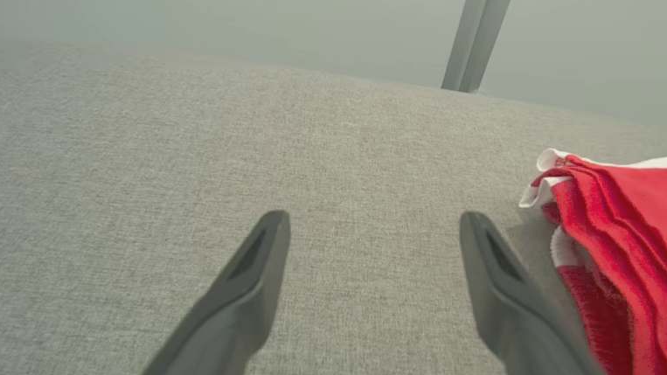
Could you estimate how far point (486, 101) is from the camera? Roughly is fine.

36 cm

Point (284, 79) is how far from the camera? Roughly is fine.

34 cm

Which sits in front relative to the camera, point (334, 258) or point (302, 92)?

Point (334, 258)

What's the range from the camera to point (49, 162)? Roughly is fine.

22 cm

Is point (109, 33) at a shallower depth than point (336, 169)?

No

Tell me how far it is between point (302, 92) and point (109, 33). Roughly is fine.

45 cm

